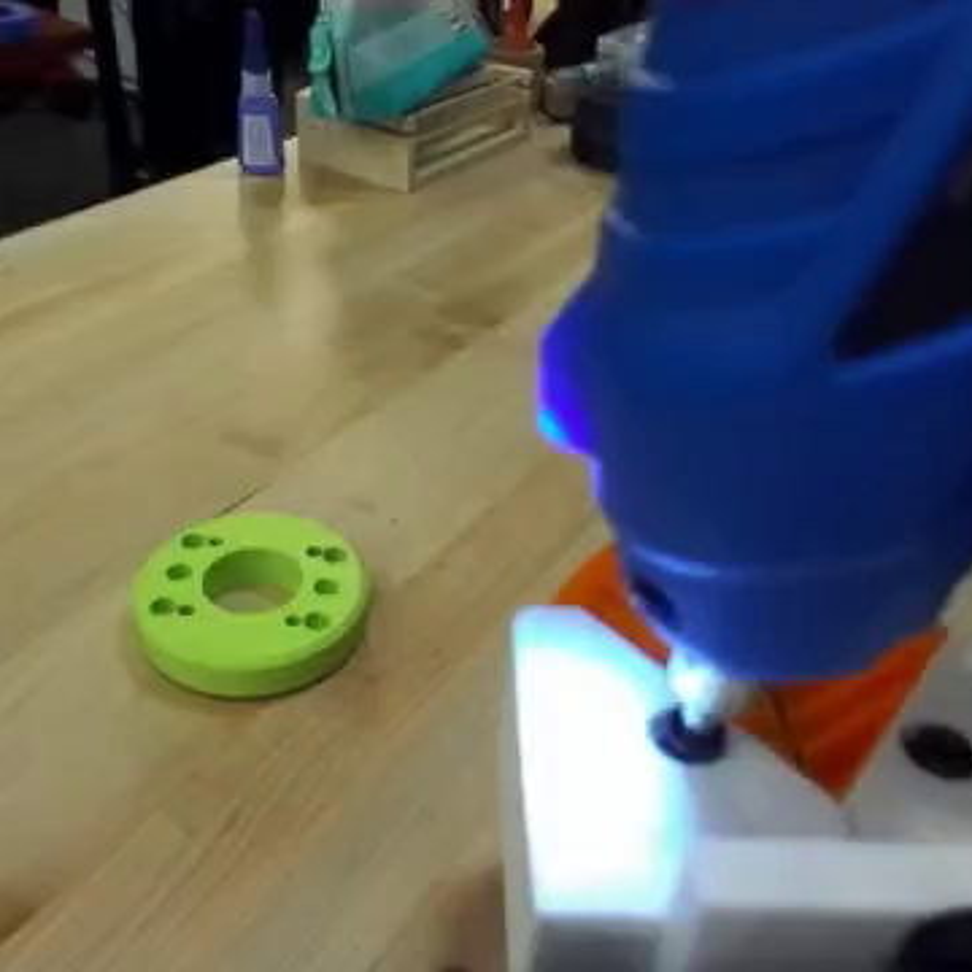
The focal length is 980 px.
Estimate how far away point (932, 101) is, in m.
0.083
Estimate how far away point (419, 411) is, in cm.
52.5
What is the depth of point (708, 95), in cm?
9.0
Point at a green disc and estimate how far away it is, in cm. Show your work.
Position in the image: (252, 584)
Endpoints: (133, 606), (365, 606)
Size in the image = 365 − 133 = 232 px
Physical size ≈ 8.7 cm
Depth = focal length × physical size ÷ size in the image = 980 × 8.7 ÷ 232 = 36.8 cm
